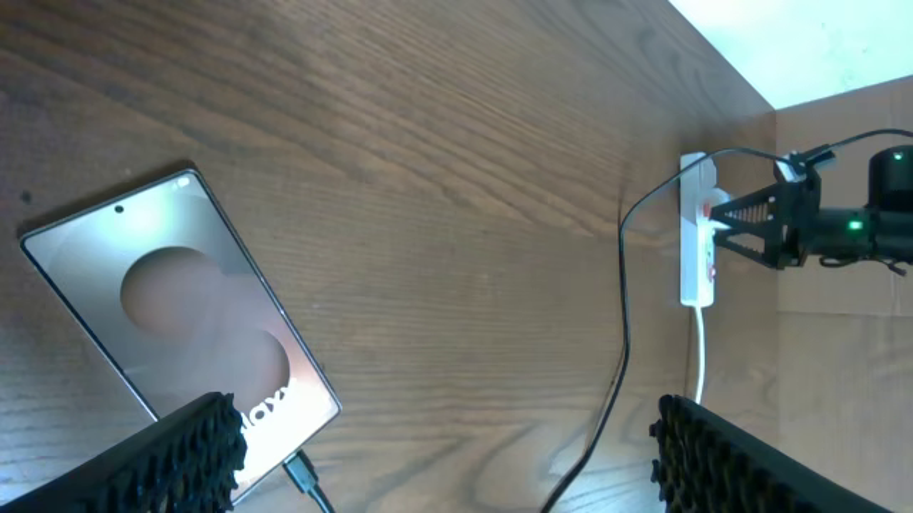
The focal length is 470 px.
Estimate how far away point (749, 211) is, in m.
0.521
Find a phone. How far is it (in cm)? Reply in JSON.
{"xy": [144, 262], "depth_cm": 21.9}
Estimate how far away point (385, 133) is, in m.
0.323
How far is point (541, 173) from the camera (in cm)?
43.5
